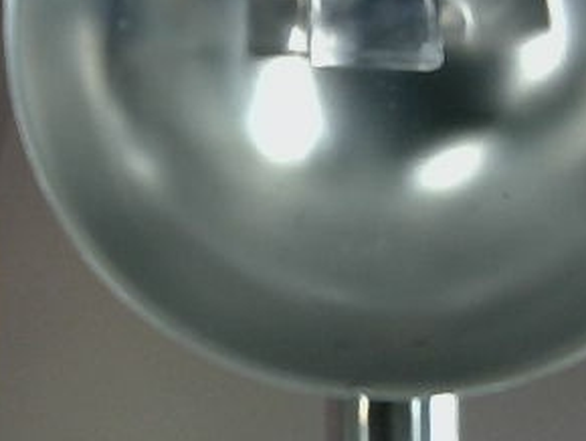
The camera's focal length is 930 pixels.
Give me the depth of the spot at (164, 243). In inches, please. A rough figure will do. 5 in
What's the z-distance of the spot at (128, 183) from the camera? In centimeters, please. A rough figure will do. 13 cm
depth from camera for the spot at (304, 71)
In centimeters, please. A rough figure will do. 13 cm
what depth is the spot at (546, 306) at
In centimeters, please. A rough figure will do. 13 cm
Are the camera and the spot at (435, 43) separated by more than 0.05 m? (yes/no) yes
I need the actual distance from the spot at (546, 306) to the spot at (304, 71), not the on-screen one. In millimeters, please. 47 mm
